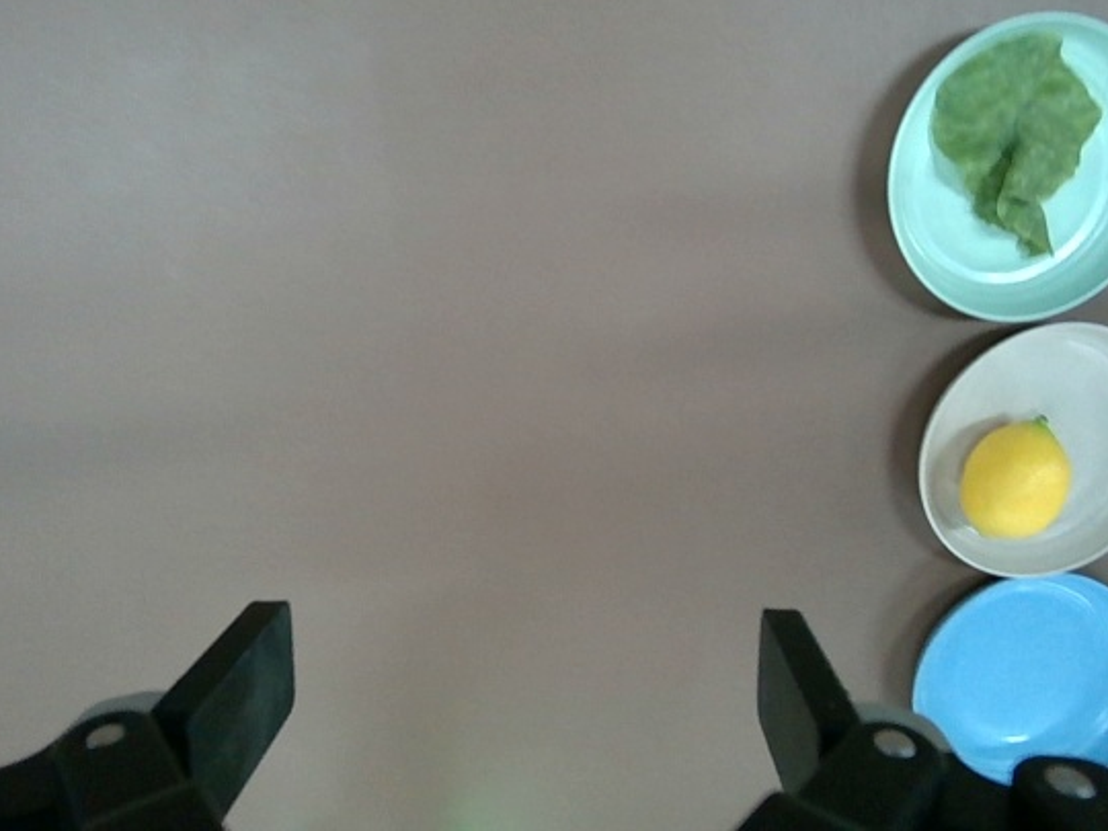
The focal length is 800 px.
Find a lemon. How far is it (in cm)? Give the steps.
Pixel: (1018, 479)
Edge pixels: (1015, 423), (1015, 538)
Apparent span = 538 - 423 = 115 px
Actual span: about 8.0 cm
Depth = focal length * actual span / apparent span = 800 * 8.0 / 115 = 55.7 cm
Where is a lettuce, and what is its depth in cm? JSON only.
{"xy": [1018, 134], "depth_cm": 52.9}
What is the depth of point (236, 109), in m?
0.495
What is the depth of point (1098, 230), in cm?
55.0
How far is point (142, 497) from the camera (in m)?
0.553
